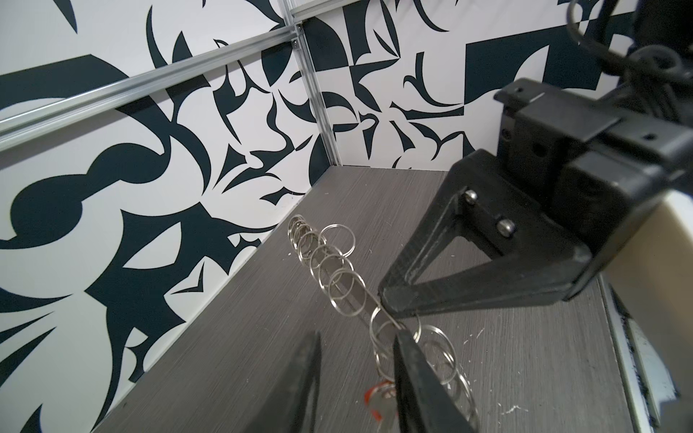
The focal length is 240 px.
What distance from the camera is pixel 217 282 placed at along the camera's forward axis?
60.5 centimetres

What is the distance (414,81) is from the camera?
2.222 ft

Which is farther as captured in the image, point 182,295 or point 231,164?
point 231,164

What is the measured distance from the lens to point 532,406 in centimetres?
30.3

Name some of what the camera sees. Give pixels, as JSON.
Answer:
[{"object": "keyring chain", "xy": [340, 279]}]

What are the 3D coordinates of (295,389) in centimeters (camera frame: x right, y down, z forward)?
(-1.6, 4.6, 6.4)

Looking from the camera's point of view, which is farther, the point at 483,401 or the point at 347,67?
the point at 347,67

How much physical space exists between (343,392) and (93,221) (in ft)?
1.621

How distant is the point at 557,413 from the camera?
11.53 inches

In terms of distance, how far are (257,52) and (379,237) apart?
0.558 metres

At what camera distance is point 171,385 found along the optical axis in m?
0.434

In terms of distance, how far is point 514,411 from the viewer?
0.994ft

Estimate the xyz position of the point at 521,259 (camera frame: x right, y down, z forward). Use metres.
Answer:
(0.065, 0.019, 0.094)

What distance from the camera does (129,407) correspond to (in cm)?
42.3

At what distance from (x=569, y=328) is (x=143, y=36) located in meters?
0.841

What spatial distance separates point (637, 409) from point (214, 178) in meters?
0.785

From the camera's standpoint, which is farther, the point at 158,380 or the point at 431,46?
the point at 431,46

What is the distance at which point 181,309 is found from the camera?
21.26 inches
